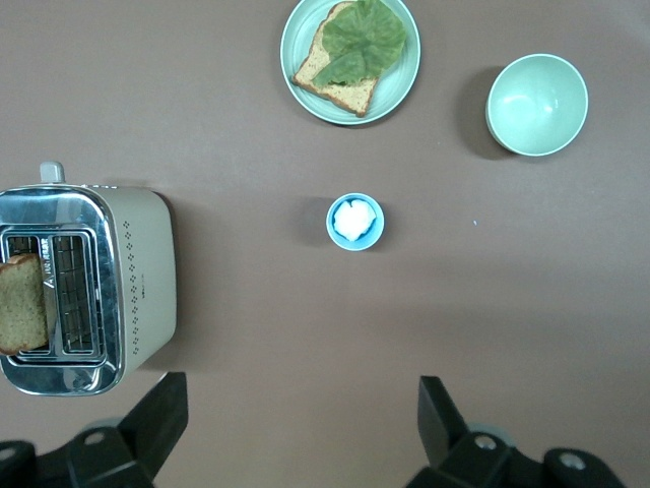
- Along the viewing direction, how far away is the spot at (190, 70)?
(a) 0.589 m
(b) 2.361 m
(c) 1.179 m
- (a)
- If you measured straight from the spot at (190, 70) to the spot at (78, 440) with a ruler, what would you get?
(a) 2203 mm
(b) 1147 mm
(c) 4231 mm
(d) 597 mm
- (d)
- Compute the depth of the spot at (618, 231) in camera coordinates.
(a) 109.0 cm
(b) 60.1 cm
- (b)
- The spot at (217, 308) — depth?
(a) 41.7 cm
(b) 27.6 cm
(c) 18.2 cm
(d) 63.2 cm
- (d)
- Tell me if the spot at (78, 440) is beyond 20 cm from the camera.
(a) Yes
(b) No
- (b)
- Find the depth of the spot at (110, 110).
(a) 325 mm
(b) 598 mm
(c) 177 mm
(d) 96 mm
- (b)
